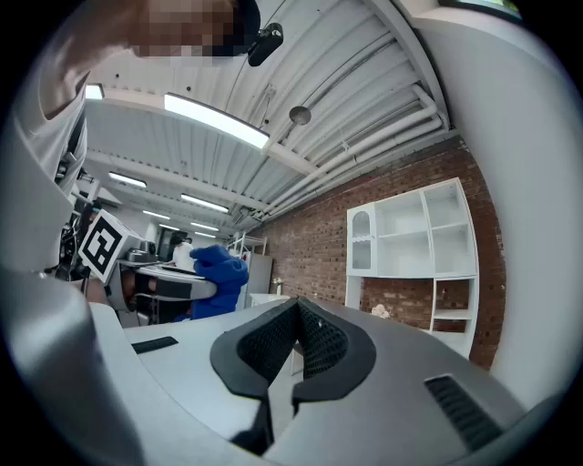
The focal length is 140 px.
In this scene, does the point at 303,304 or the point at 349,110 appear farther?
the point at 349,110

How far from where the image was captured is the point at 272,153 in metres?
1.632

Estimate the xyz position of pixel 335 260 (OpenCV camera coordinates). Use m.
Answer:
(0.458, 0.384, 1.667)

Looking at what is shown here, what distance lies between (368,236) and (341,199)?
894mm

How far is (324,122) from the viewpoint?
1341 mm

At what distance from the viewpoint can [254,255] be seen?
2.718m

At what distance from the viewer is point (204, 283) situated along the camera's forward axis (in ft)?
0.471

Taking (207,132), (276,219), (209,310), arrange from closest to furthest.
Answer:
(209,310)
(207,132)
(276,219)

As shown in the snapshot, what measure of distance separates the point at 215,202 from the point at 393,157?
157.73 inches

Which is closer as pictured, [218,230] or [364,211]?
[364,211]

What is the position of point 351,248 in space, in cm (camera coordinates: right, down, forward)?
(46.8, 16.2, 118.8)

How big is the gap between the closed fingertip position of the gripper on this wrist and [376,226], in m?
1.132

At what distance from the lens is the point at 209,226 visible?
174.82 inches

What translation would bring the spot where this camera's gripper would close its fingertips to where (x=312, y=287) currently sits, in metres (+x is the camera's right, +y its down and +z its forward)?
(0.203, 0.759, 1.756)

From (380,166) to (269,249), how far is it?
2831 millimetres

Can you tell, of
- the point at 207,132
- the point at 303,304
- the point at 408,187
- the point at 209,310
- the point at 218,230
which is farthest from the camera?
the point at 218,230

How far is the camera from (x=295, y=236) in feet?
8.258

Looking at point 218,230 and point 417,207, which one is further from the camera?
point 218,230

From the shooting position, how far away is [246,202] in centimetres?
319.9

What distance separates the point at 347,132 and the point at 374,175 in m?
0.624

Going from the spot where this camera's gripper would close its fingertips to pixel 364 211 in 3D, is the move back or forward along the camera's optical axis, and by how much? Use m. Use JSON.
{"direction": "forward", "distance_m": 1.047}

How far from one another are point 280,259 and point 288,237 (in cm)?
50.4

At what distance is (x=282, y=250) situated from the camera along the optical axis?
9.110ft

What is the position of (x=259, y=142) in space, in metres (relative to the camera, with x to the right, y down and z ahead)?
(-0.423, -0.932, 1.284)

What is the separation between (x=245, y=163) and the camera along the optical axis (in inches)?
82.88

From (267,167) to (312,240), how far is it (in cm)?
146.1

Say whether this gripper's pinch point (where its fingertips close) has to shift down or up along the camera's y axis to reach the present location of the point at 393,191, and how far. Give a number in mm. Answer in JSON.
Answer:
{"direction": "up", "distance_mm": 455}
